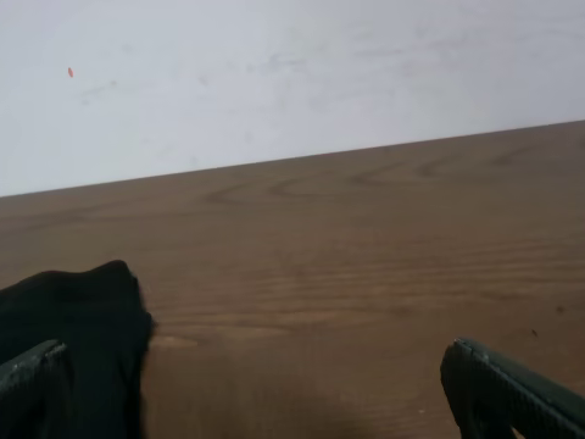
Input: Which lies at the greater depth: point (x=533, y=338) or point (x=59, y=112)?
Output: Point (x=59, y=112)
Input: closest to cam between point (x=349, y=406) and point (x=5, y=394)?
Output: Point (x=5, y=394)
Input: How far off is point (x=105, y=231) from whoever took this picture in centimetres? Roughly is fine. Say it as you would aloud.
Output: Forty-seven centimetres
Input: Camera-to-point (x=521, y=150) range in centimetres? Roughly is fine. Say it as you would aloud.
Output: Fifty-nine centimetres
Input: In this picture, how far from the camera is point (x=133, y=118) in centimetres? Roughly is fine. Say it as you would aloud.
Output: Fifty-four centimetres
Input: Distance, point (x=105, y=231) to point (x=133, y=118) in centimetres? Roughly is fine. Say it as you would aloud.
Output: Seventeen centimetres
